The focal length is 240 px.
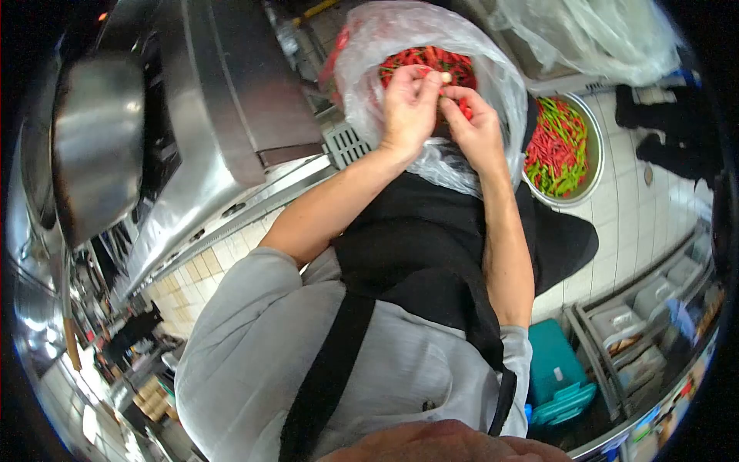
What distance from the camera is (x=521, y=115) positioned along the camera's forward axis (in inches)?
11.01

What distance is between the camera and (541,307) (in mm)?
1019

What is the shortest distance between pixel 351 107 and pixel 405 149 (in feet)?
0.391

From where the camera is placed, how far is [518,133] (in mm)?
299

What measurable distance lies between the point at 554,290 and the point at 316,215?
1311mm

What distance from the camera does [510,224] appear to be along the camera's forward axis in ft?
0.959

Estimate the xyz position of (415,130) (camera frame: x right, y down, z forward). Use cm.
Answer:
(5.6, -12.6, 27.8)

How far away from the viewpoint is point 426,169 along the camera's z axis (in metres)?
0.348

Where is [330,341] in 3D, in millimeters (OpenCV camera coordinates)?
(-29, 79, 153)

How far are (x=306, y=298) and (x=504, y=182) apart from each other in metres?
0.289

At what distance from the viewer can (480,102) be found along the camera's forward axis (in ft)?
0.849

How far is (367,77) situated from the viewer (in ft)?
1.113

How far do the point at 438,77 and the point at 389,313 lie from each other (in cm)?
29.8

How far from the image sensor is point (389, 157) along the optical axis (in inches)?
11.51

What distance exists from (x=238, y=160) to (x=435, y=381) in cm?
27.7

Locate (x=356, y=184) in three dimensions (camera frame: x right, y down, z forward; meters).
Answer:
(-0.020, -0.059, 0.308)

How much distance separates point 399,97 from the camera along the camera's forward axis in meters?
0.266
